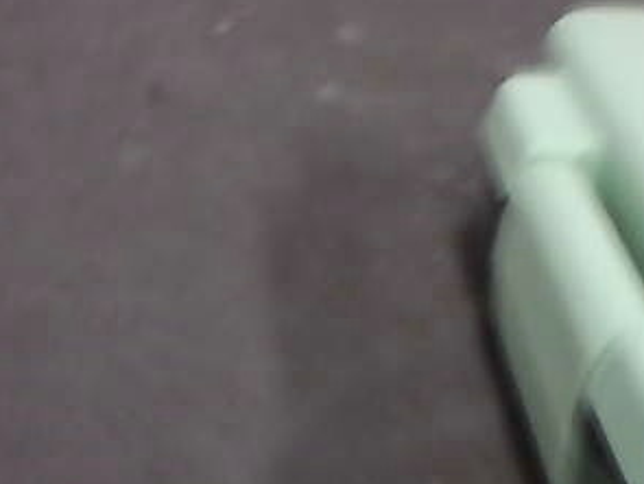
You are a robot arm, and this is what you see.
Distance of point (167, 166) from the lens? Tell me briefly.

0.402 metres from the camera.

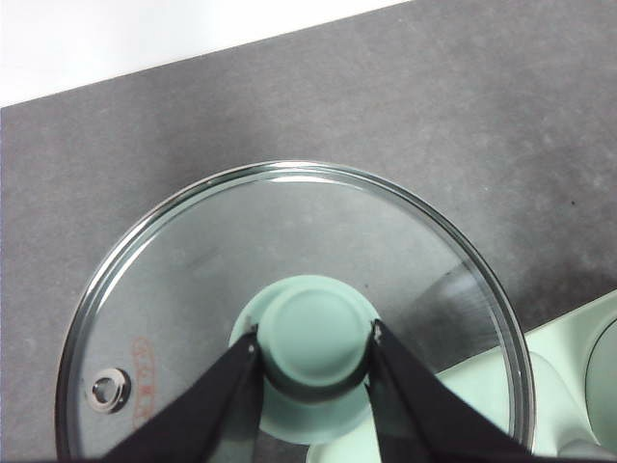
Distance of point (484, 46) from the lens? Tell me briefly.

0.495 metres from the camera.

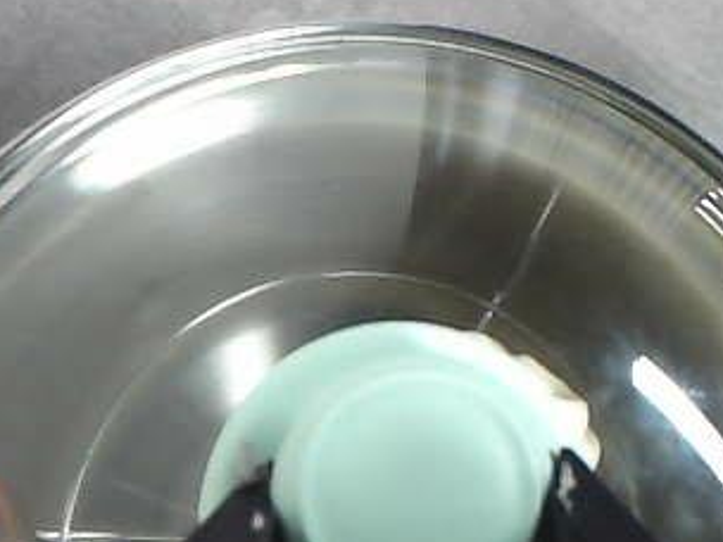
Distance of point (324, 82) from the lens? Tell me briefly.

0.170 metres from the camera.

